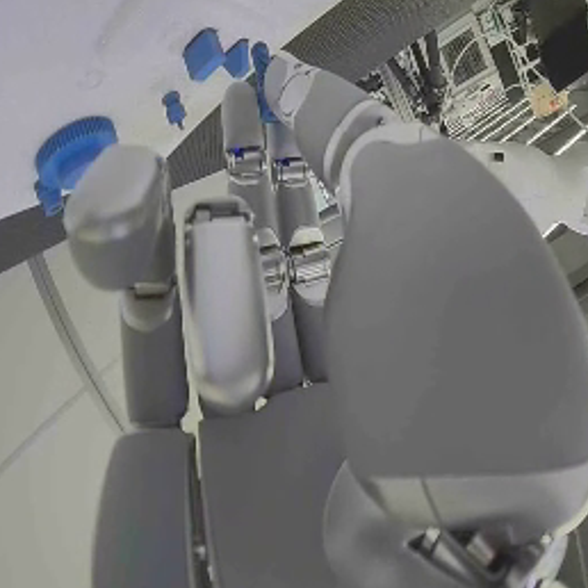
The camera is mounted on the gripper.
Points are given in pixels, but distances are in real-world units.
1. How far do you reckon the spot at 559,5 is from the spot at 527,7? Reply in plain English.
Roughly 292 mm.
2. Which is at a greater distance from the camera, the spot at 149,121 or the spot at 395,76? Reply in plain English.
The spot at 395,76 sits farther back.
3. distance from camera to the spot at 559,5? Reply in plain English.
It's about 1339 mm away.
4. Guess how far the spot at 527,7 is from the lens. Reply in plain English.
The depth is 1517 mm.
5. Determine whether the spot at 149,12 or the spot at 568,5 is closer to the camera. Reply in plain English.
That's the spot at 149,12.
6. Can you estimate how far the spot at 149,121 is from the spot at 568,5? Reply in plain English.
The distance is about 3077 mm.
7. How far is the spot at 149,12 from the spot at 124,17? Reply in plain English.
It comes to 13 mm.
8. What depth does the camera see the spot at 124,17 at? Reply in plain English.
The spot at 124,17 sits about 110 mm away.
